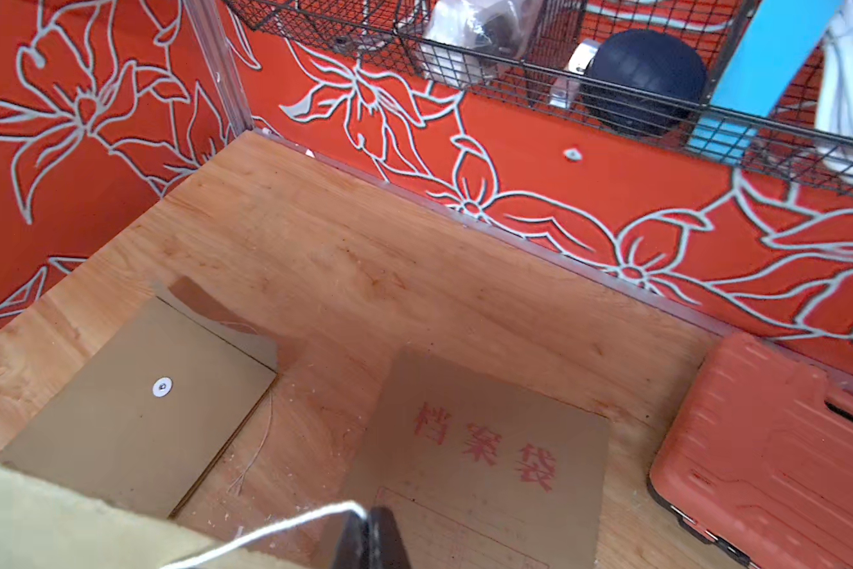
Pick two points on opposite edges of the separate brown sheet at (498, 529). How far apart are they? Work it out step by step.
True span: about 24.4 cm
Opposite edges: (347, 478), (592, 562)
Span in the image = sqrt((592 - 347)^2 + (562 - 478)^2) = 259 px
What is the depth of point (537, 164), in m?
0.560
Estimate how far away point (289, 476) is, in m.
0.469
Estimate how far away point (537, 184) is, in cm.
57.6
